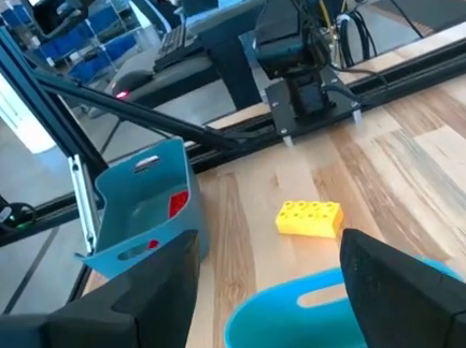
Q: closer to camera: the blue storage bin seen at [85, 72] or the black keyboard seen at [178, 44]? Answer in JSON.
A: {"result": "black keyboard"}
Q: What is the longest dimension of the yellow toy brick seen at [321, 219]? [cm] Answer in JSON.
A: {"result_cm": 6.8}
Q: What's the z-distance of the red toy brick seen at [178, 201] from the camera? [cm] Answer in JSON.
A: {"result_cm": 47.4}
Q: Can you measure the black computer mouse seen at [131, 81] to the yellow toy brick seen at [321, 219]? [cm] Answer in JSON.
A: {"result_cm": 74.2}
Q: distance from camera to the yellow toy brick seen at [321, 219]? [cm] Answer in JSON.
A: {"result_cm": 35.0}
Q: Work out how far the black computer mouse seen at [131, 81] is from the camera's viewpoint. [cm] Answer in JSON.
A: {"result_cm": 91.3}
